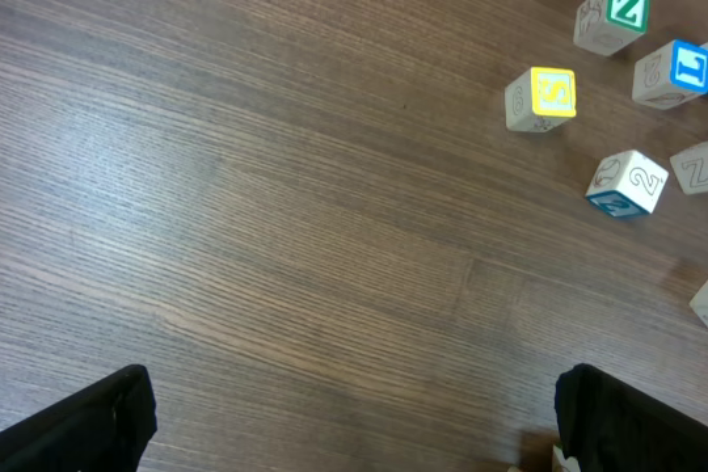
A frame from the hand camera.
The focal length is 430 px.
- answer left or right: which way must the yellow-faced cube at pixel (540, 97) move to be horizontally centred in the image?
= left
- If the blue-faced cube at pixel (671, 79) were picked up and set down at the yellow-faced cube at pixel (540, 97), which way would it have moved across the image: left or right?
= left
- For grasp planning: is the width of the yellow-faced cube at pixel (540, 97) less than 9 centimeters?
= yes
